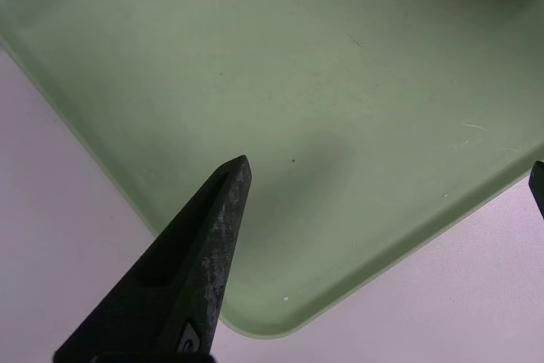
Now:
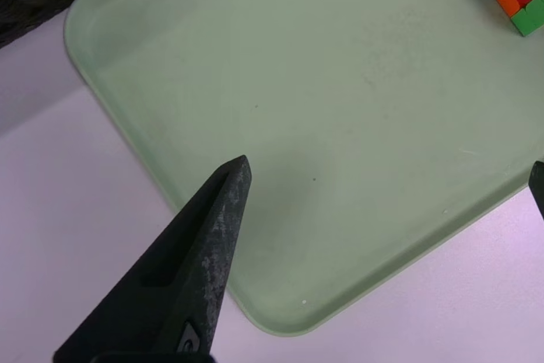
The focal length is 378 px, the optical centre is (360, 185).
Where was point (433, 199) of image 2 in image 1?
[431, 183]
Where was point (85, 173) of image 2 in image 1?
[14, 158]
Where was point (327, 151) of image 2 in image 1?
[309, 128]
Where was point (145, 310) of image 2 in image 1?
on the gripper
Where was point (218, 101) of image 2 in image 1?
[175, 68]
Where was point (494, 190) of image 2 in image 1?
[500, 171]
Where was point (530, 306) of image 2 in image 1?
[535, 297]
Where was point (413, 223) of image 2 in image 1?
[408, 210]
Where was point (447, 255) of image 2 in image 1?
[446, 245]
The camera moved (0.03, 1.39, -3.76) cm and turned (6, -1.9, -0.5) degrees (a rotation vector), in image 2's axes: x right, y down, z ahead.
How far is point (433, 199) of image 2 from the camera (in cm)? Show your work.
Same point in image 1: (431, 183)
Lens distortion: small
Corrected for the turn = (431, 183) rotated by (-6, 1.9, 0.5) degrees = (444, 224)
Shift in y = 224 − 199 = 25 px
Pixels from centre = 224 − 185 = 39 px
Depth = (focal length × move down − pixels from centre × move ahead) / shift = (378 × 1.39 − 39 × (-3.76)) / 25 = (525.42 − (-146.64)) / 25 = 672.06 / 25 = 26.9 cm
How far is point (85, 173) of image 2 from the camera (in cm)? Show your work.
Same point in image 1: (14, 158)
Lens distortion: small
Corrected for the turn = (14, 158) rotated by (-6, 1.9, 0.5) degrees = (37, 195)
Shift in x = 37 − 85 = -48 px
Pixels from centre = 37 − 360 = -323 px
Depth = (focal length × move right − pixels from centre × move ahead) / shift = (378 × 0.03 − (-323) × (-3.76)) / (-48) = (11.34 − 1214.48) / (-48) = -1203.14 / (-48) = 25.1 cm
